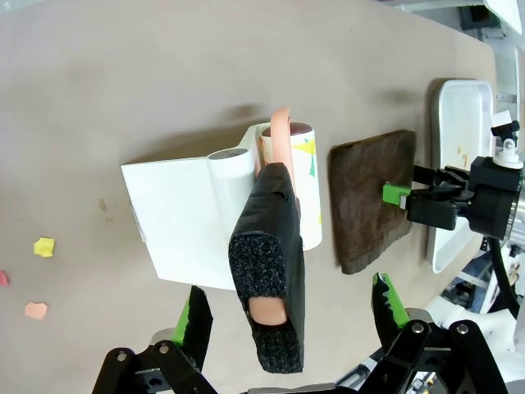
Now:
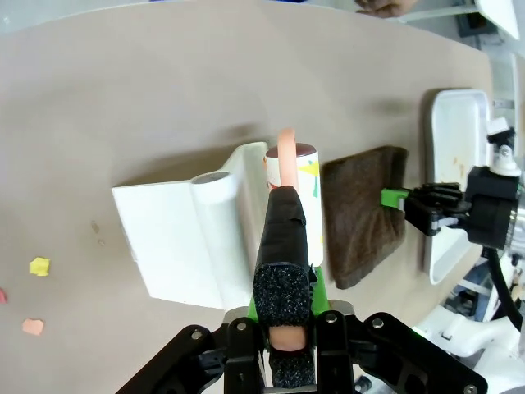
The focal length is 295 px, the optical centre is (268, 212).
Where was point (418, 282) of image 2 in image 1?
[422, 270]
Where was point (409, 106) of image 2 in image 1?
[416, 95]
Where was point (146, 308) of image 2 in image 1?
[153, 290]
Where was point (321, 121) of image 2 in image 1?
[331, 104]
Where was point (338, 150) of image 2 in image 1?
[347, 135]
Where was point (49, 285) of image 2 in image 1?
[54, 266]
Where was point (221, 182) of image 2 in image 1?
[240, 158]
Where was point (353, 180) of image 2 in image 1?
[361, 165]
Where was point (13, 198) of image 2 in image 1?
[19, 176]
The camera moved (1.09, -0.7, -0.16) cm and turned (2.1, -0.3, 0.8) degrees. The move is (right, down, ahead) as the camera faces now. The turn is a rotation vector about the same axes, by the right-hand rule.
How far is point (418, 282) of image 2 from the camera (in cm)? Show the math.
Match in image 1: (422, 270)
Lens distortion: too large to triangulate
Estimated depth ≈ 53.0 cm
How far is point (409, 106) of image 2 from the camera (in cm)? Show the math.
Match in image 1: (416, 95)
Lens distortion: too large to triangulate
Estimated depth ≈ 38.8 cm
